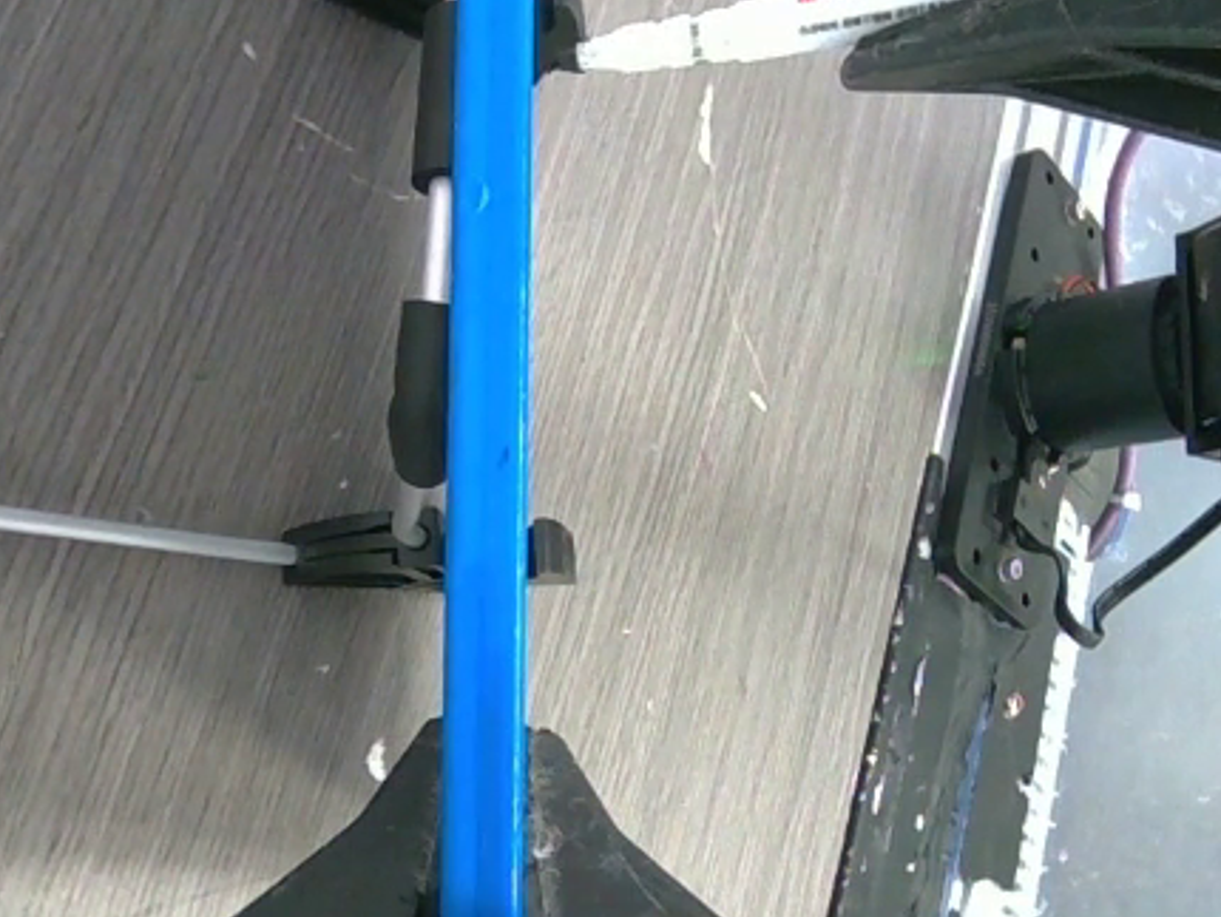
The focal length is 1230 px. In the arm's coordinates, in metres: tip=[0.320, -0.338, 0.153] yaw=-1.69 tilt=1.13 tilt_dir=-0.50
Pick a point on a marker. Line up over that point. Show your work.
Marker: pixel (819, 18)
Where the gripper would land: (83, 748)
Offset right in the image ~ 0.068 m
Offset up in the image ~ 0.121 m
Image right, in the arm's axes = (cos(yaw), sin(yaw)) = (cos(-1.69), sin(-1.69)) = (-0.119, -0.993)
Image up, in the arm's axes = (-sin(yaw), cos(yaw)) = (0.993, -0.119)
Move = offset right * image right + offset up * image up = 0.068 * (-0.119, -0.993) + 0.121 * (0.993, -0.119) = (0.112, -0.082) m
New position = tip + move = (0.320, -0.338) + (0.112, -0.082) = (0.432, -0.420) m
Length of the move = sqrt(0.112**2 + (-0.082)**2) = 0.139 m
Lined up before moving (within 0.02 m)? 0.139 >= 0.02, so no
